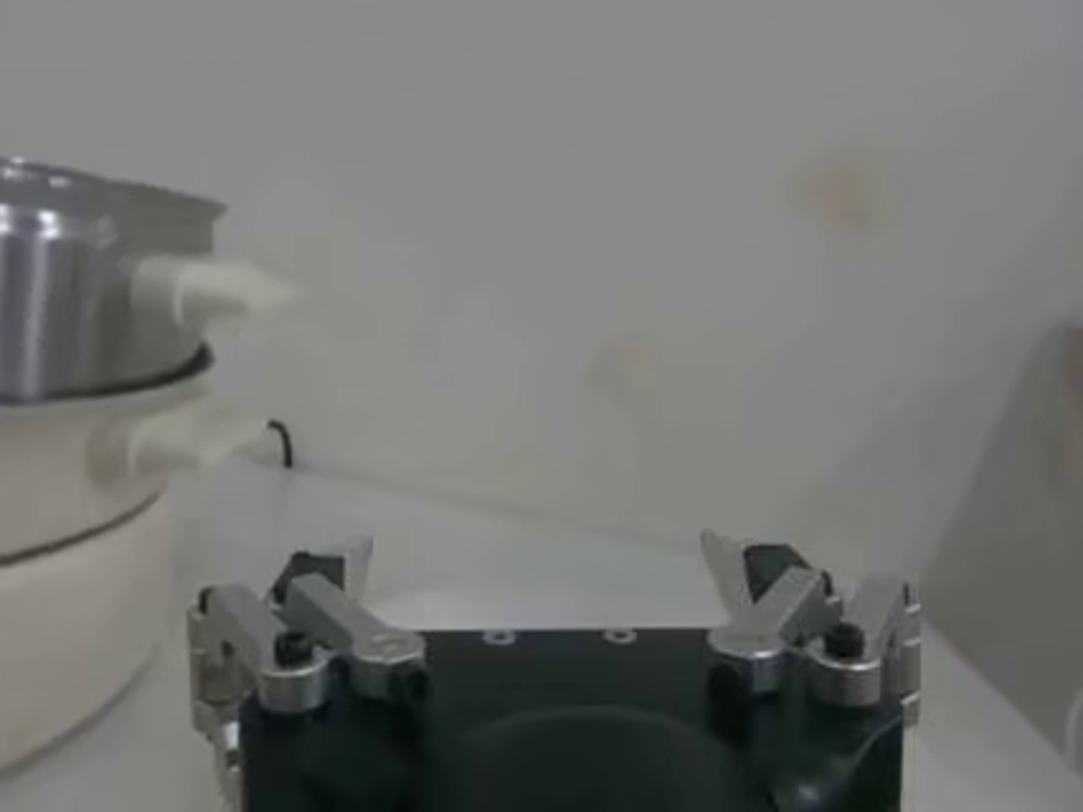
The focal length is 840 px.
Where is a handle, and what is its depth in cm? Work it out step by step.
Location: (204, 290)
Edge pixels: (212, 325), (217, 261)
Span in pixels = √((217 - 212)² + (325 - 261)²) = 64 px
Actual span ≈ 2.5 cm
Depth = focal length × actual span / span in pixels = 840 × 2.5 / 64 = 32.8 cm
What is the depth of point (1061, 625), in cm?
71.3
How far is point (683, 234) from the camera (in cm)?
69.3
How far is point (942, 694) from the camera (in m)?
0.526
